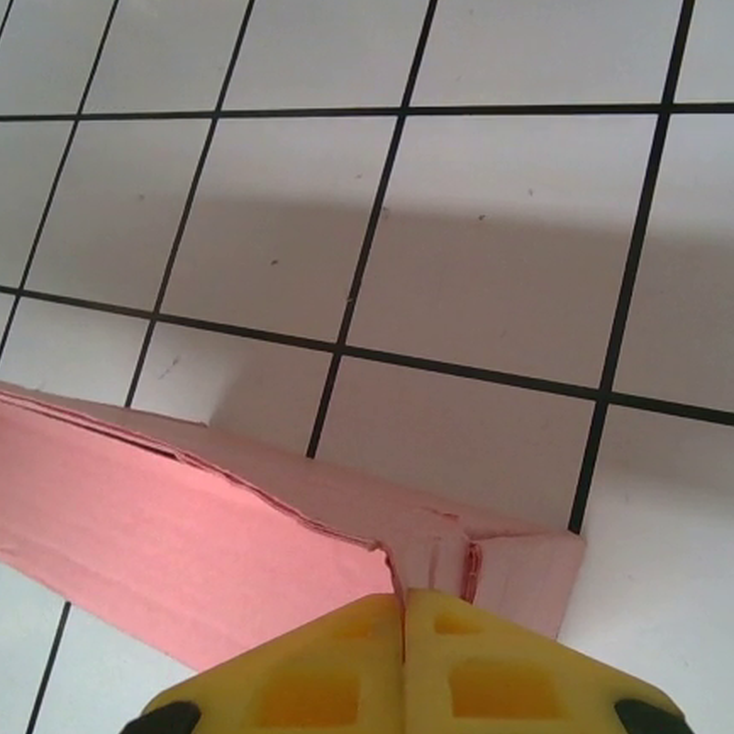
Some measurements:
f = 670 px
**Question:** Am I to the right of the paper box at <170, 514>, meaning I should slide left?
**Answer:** Yes

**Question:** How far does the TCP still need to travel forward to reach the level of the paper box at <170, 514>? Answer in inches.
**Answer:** 1.9 inches

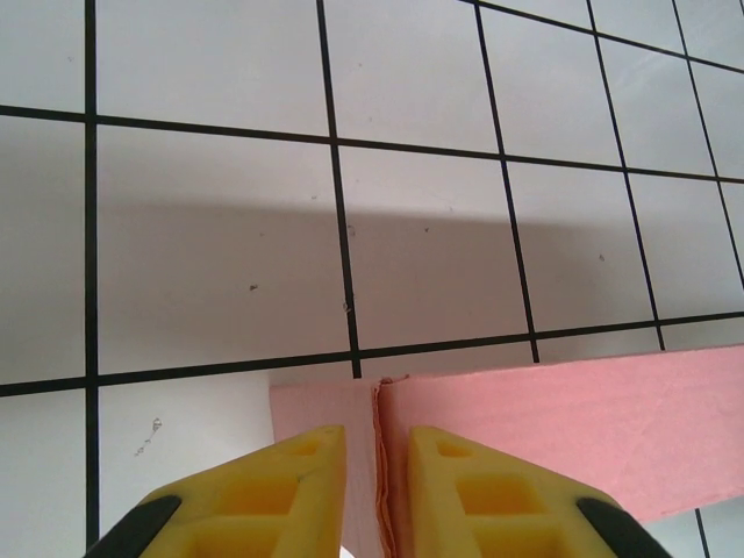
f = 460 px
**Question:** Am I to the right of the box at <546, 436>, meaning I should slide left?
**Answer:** No

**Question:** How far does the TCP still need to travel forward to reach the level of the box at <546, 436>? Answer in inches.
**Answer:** 0.4 inches

